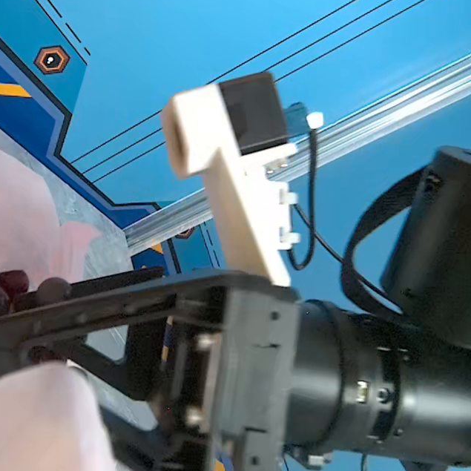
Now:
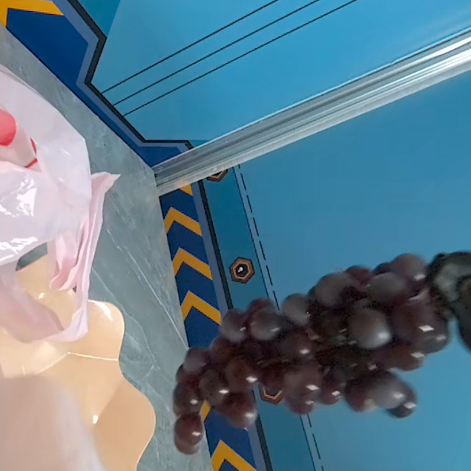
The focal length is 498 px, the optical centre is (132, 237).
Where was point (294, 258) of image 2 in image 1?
hidden
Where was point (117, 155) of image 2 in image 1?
[88, 219]
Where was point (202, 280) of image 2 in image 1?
hidden
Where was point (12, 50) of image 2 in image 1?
out of view
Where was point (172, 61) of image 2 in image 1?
[134, 132]
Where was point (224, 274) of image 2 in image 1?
hidden
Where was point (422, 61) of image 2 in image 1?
[361, 120]
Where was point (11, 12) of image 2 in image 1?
out of view
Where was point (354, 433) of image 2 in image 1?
out of view
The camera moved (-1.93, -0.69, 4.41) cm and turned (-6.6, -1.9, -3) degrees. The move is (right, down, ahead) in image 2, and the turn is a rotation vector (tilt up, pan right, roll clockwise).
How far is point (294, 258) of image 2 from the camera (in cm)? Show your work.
Same point in image 1: hidden, so can't triangulate
Estimated depth ≈ 86.8 cm
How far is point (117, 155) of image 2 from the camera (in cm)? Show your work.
Same point in image 1: (88, 219)
Lens distortion: small, but non-square pixels can throw off triangulation
Estimated depth ≈ 80.1 cm
